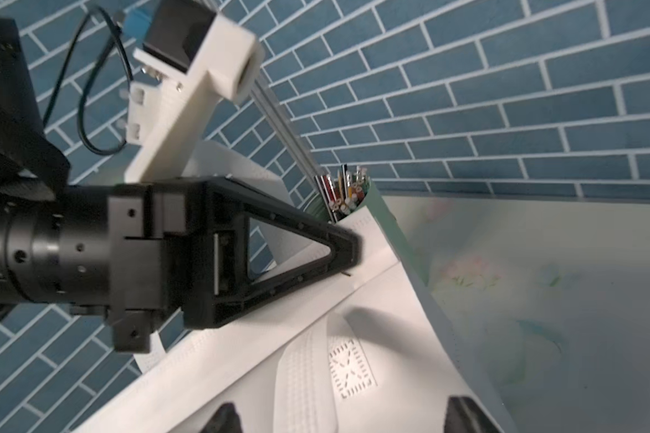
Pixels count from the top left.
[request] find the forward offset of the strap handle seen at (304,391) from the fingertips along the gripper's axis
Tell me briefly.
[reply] That'd be 4.5 cm.
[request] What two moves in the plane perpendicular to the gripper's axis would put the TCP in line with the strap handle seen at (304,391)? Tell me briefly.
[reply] It's 1.4 cm to the left and 5.0 cm down.
